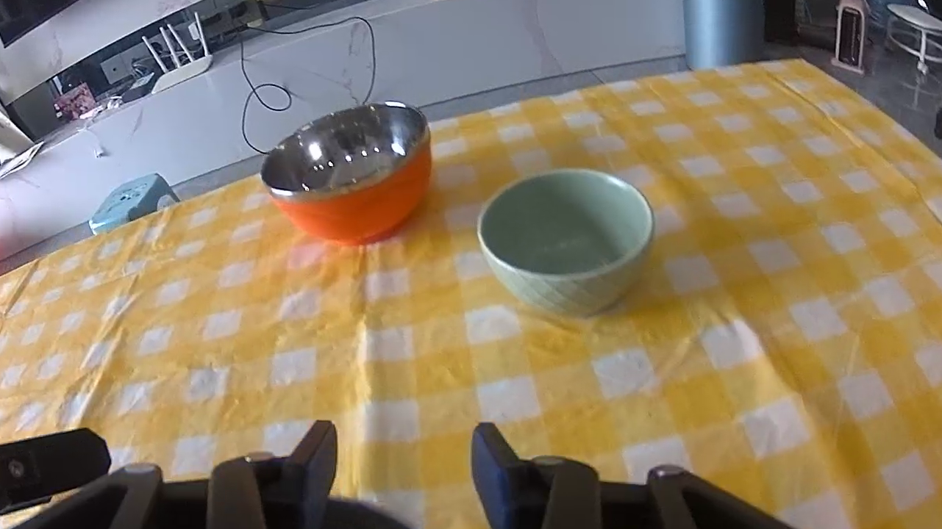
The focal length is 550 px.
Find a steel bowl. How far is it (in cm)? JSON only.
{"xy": [345, 161], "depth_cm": 41.7}
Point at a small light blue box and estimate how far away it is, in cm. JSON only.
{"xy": [137, 198], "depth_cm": 126.1}
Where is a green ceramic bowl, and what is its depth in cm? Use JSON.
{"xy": [566, 237], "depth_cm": 32.7}
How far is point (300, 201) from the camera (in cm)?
35.2
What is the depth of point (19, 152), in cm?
157.5
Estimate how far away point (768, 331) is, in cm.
25.7
